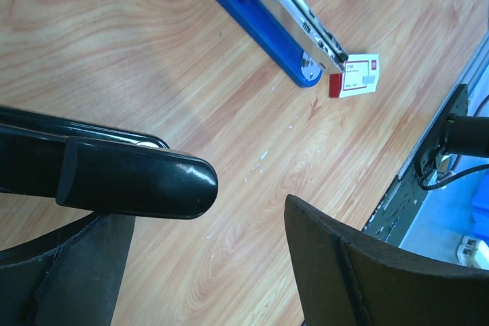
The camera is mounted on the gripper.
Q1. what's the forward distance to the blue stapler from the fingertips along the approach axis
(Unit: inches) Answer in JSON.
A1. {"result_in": 4.9}

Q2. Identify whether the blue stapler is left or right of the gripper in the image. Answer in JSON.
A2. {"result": "right"}

